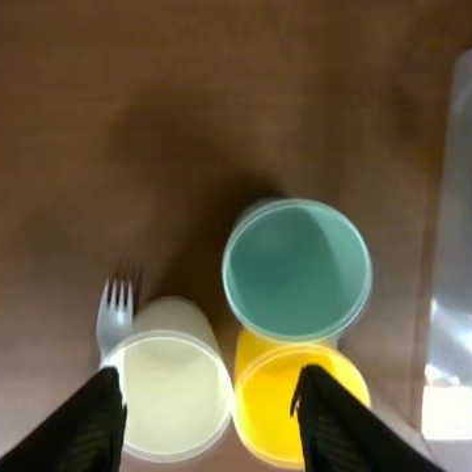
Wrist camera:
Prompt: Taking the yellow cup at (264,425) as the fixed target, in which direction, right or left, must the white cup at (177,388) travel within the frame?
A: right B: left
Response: A: right

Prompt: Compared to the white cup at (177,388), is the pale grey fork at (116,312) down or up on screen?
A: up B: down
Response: A: up

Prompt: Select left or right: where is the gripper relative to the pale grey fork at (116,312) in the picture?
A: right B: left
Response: A: right

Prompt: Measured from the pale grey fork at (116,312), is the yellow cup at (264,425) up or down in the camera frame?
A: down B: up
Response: A: down

